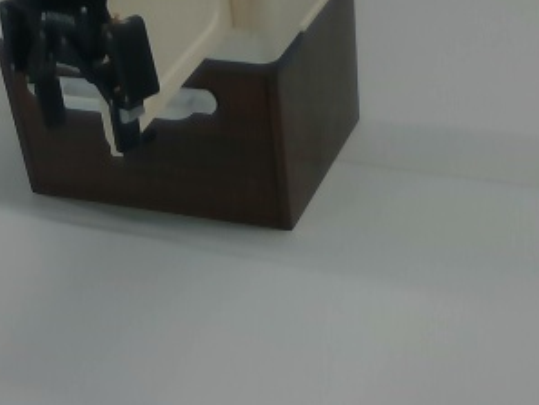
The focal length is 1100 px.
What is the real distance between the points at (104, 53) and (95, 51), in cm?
1.4
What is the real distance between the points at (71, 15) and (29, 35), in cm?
8.5
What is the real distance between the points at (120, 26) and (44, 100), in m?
0.133
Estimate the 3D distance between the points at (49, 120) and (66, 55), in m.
0.080
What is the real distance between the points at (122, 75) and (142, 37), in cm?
3.1
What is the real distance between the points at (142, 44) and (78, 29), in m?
0.050
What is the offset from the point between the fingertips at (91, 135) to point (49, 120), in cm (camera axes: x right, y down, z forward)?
-3.6, -1.3, 2.3
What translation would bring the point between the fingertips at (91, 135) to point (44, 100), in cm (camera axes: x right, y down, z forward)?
-3.9, -2.8, 1.4
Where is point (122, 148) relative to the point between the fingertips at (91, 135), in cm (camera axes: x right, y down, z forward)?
2.7, 1.2, -4.2
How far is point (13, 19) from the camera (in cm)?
85.4
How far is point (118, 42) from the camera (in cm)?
76.8
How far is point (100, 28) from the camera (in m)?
0.789
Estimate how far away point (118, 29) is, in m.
0.768
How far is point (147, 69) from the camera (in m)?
0.789
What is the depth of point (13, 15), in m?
0.853
